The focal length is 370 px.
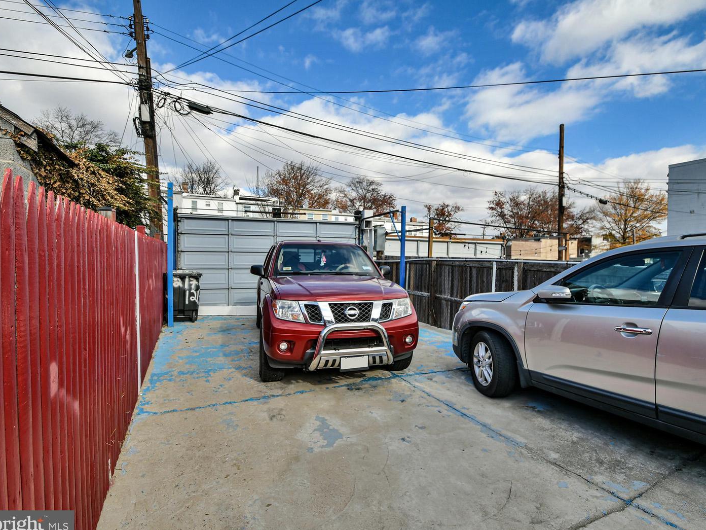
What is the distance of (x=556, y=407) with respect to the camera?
12.5 ft

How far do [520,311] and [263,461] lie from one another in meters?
2.72

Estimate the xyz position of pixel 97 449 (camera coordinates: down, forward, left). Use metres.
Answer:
(1.08, 2.15, 1.50)

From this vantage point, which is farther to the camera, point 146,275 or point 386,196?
point 386,196

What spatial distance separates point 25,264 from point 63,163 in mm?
7570

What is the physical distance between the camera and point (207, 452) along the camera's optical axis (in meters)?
2.88

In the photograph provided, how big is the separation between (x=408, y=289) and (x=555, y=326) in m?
5.90

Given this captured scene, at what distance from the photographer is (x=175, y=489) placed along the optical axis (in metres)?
2.43

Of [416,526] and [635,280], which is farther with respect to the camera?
[635,280]

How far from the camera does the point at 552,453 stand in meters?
2.91

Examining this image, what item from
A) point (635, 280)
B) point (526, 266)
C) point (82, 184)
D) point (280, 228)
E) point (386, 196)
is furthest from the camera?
point (386, 196)

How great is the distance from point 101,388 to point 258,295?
420 centimetres

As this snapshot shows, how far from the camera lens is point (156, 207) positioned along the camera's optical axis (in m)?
11.3

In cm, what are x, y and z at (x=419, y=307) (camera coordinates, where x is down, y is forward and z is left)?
(101, 874, -157)

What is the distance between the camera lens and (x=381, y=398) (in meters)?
3.97

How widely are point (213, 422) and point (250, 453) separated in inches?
27.2

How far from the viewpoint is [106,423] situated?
2.39m

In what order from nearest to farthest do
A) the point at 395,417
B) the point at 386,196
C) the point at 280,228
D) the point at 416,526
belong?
1. the point at 416,526
2. the point at 395,417
3. the point at 280,228
4. the point at 386,196

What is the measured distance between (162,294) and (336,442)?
6110 mm

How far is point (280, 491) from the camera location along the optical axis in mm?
2411

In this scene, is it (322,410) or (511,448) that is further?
(322,410)

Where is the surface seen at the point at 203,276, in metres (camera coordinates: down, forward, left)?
(0.31, 9.73, 3.96)

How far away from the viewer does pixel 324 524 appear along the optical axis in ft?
6.99
